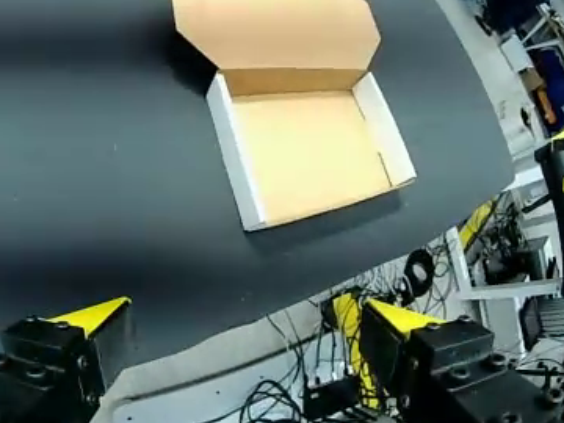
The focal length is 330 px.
(1) Which is further off, the spot at (x=227, y=310) or the spot at (x=88, y=212)?
Solution: the spot at (x=227, y=310)
(2) In terms of distance to the camera, which is greater: the spot at (x=207, y=190) or the spot at (x=464, y=195)?
Solution: the spot at (x=464, y=195)
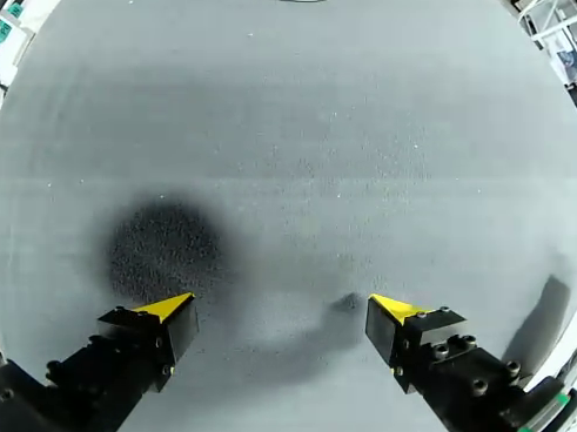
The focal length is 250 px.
(3) In terms of distance to the camera, which is greater: the spot at (x=351, y=63) or the spot at (x=173, y=330)?
Solution: the spot at (x=351, y=63)
